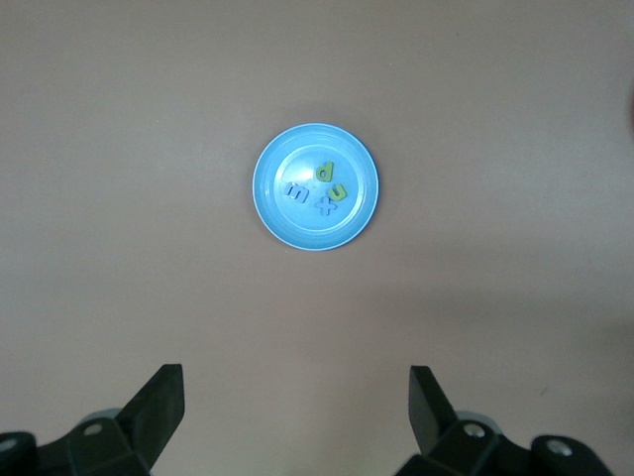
Query: For this image, determine the depth of the blue plate near 352,221. Measure in centimetres.
Result: around 61.8 cm
Query: what depth is pixel 150,77 at
Measure in centimetres.
Result: around 62.1 cm
Query: distance from camera to pixel 521,96? Measure in centimetres.
Result: around 59.3 cm
Query: Could you check if pixel 350,120 is closer to the camera than 30 cm?
Result: no
Query: Could you tell me how far apart pixel 147,241 and the blue plate near 352,221 really are? Measure in centimetres.
Result: around 35.1 cm
Query: Estimate how far pixel 350,120 lies from pixel 521,96 in the physical scene. Measure in centimetres.
Result: around 26.8 cm
